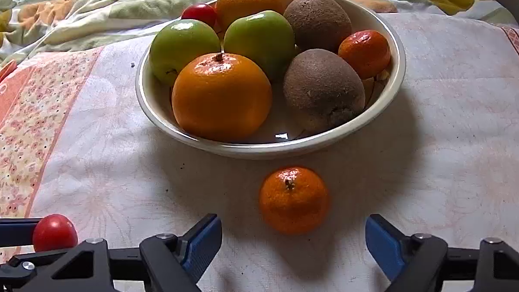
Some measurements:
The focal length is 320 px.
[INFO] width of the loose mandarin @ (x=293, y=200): 3.7 cm.
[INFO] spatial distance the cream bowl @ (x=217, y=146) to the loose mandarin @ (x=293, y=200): 5.1 cm.
